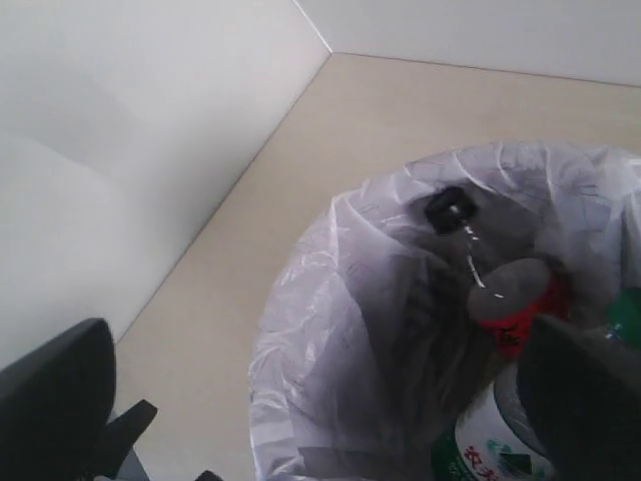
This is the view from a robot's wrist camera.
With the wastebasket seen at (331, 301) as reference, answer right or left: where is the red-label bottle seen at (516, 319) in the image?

Right.

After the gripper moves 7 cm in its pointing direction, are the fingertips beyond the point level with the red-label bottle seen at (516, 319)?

No.

